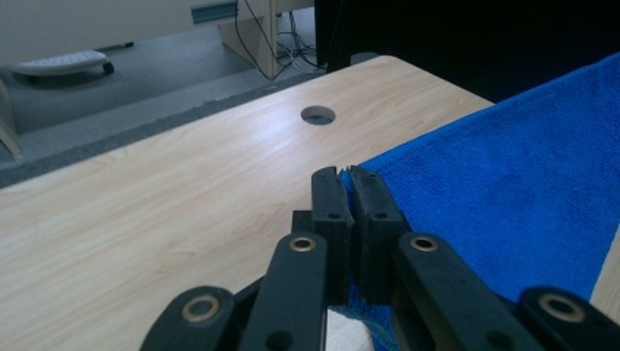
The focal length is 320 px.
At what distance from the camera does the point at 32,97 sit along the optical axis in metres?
1.461

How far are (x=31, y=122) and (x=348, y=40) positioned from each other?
4.747 ft

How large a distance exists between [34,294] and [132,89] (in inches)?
60.53

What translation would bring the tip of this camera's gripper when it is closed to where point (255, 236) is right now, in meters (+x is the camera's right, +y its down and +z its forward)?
(-0.062, 0.050, 0.186)

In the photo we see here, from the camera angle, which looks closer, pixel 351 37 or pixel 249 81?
pixel 351 37

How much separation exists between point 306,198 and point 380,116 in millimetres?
193

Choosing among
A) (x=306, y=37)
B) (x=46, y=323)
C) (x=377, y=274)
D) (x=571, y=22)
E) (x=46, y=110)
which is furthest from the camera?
(x=306, y=37)

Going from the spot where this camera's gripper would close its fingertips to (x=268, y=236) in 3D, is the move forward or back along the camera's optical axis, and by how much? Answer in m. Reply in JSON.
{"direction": "forward", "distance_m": 0.187}

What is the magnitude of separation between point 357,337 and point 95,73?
1.920 metres

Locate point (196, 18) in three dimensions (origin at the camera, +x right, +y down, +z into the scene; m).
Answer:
(-0.481, -0.663, 1.330)

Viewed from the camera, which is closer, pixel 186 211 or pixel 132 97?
pixel 186 211

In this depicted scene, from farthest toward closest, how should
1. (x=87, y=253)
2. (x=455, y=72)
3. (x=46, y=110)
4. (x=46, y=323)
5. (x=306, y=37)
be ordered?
(x=306, y=37) > (x=46, y=110) > (x=455, y=72) > (x=87, y=253) > (x=46, y=323)

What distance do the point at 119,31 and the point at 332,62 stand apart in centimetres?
93.7

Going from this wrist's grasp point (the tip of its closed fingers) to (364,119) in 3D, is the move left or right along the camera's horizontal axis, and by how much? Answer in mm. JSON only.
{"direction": "right", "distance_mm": 67}

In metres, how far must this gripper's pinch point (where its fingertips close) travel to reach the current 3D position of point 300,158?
0.271

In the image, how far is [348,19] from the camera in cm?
145.9

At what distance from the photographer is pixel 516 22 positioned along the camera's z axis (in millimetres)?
1020

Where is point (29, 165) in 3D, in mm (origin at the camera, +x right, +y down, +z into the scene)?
(-1026, -35, 1150)

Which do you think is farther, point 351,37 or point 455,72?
point 351,37

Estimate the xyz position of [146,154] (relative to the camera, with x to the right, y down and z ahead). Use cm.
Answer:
(-19.4, -2.5, 37.4)

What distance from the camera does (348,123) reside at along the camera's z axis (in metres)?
0.439

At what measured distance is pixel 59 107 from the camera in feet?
4.631

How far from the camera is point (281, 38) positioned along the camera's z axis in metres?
2.012

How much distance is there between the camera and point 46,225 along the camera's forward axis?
0.971ft

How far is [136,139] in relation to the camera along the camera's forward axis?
1283 mm

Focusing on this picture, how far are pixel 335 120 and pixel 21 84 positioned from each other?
183.3cm

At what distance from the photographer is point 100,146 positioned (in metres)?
1.240
